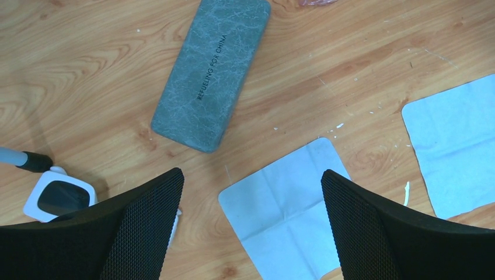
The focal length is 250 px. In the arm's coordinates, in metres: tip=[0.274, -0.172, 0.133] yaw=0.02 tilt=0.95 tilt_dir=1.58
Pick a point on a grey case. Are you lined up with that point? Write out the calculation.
Grey case: pixel (200, 95)
Going straight down, the gripper lands at: (250, 168)
Error right in the image ≈ -0.049 m
Error up in the image ≈ 0.068 m
Image right, in the arm's axes = (cos(yaw), sin(yaw)) = (cos(0.02), sin(0.02)) = (1.000, 0.020)
Image up, in the arm's axes = (-sin(yaw), cos(yaw)) = (-0.020, 1.000)
Move = error right * image right + error up * image up = -0.049 * (1.000, 0.020) + 0.068 * (-0.020, 1.000) = (-0.050, 0.067) m
New position = tip + move = (0.274, -0.172) + (-0.050, 0.067) = (0.224, -0.105) m
Distance to move = sqrt((-0.050)^2 + 0.067^2) = 0.084 m
Lined up (within 0.02 m)? 0.084 >= 0.02, so no
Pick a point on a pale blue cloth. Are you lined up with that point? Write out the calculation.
Pale blue cloth: pixel (449, 119)
Going straight down, the gripper lands at: (250, 168)
Error right in the image ≈ 0.219 m
Error up in the image ≈ 0.059 m
Image right, in the arm's axes = (cos(yaw), sin(yaw)) = (cos(0.02), sin(0.02)) = (1.000, 0.020)
Image up, in the arm's axes = (-sin(yaw), cos(yaw)) = (-0.020, 1.000)
Move = error right * image right + error up * image up = 0.219 * (1.000, 0.020) + 0.059 * (-0.020, 1.000) = (0.218, 0.063) m
New position = tip + move = (0.274, -0.172) + (0.218, 0.063) = (0.492, -0.109) m
Distance to move = sqrt(0.218^2 + 0.063^2) = 0.227 m
Lined up (within 0.02 m)? 0.227 >= 0.02, so no
